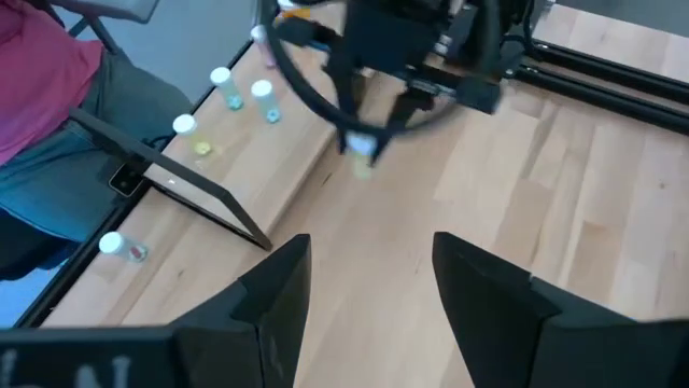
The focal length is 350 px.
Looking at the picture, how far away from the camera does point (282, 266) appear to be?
0.081 meters

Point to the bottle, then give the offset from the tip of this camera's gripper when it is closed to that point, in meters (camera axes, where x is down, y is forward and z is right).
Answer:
(362, 150), offset (-0.055, 0.193, 0.005)

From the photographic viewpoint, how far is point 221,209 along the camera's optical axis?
445 millimetres

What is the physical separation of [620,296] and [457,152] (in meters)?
0.266

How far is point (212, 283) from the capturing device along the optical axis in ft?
1.490

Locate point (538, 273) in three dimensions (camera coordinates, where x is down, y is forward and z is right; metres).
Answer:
(0.100, 0.432, 0.243)

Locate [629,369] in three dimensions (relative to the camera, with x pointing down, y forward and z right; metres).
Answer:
(0.023, 0.045, 0.038)

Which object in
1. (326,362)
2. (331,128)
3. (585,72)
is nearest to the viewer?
(326,362)

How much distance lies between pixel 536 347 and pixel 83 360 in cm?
6.9

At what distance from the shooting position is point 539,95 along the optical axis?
540 millimetres

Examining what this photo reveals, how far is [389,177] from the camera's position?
0.500 meters

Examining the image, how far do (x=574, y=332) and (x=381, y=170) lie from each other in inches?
17.85

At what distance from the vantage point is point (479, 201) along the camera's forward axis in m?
0.476

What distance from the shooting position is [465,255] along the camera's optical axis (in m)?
0.091

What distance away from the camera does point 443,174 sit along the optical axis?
0.497 m

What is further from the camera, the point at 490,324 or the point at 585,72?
the point at 585,72

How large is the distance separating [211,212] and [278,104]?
18.2 centimetres

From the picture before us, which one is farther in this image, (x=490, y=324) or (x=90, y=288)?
(x=90, y=288)
